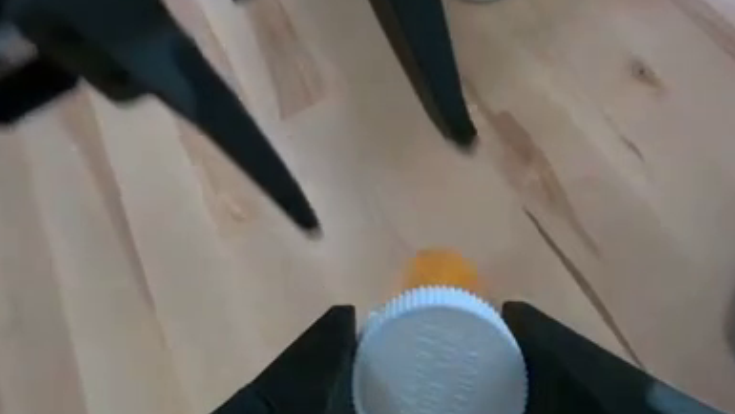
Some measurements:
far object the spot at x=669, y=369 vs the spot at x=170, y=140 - the spot at x=170, y=140
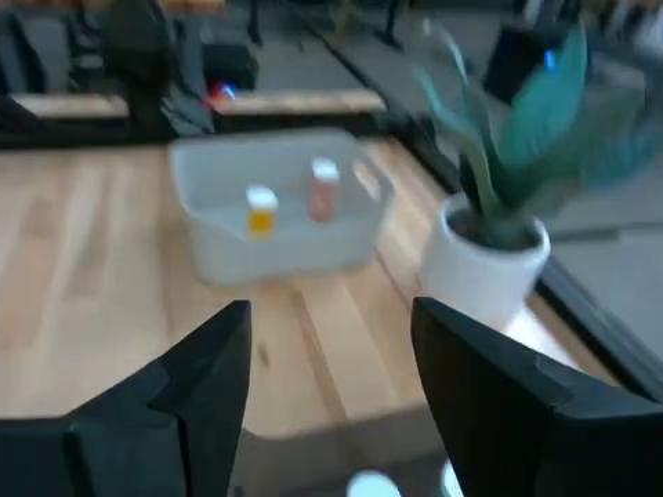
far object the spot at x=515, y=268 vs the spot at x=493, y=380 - the spot at x=515, y=268
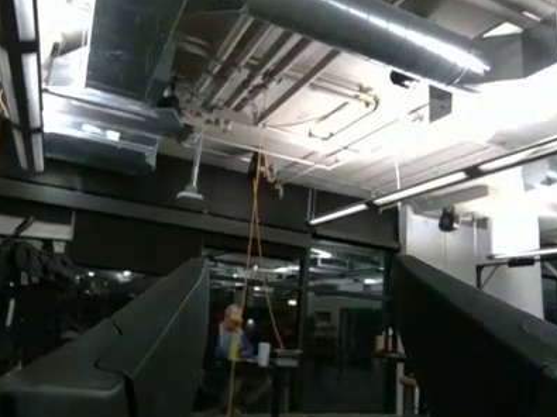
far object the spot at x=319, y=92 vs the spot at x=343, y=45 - the spot at x=319, y=92
